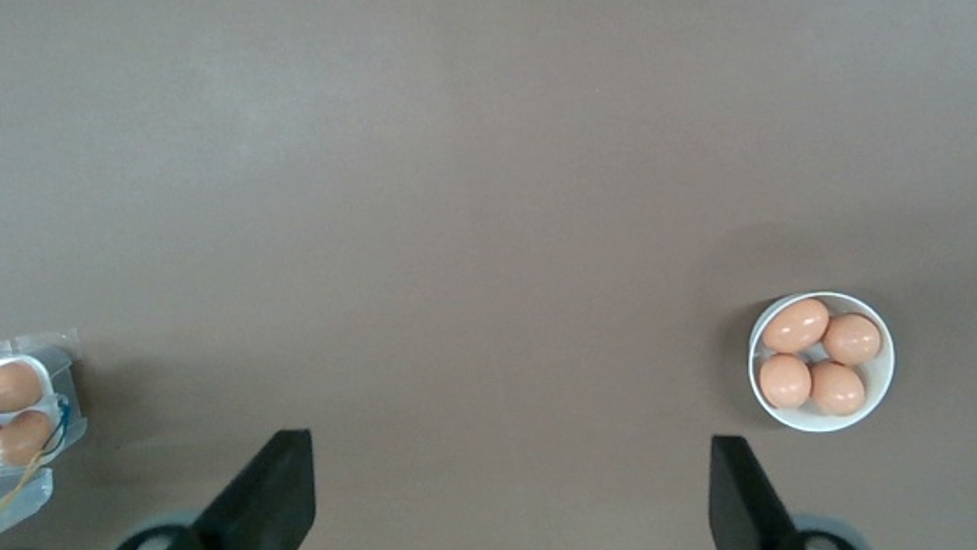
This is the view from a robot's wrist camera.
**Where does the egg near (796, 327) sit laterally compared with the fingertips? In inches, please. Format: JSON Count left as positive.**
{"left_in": -8.1}

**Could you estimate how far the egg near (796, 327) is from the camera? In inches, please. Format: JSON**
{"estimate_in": 21.7}

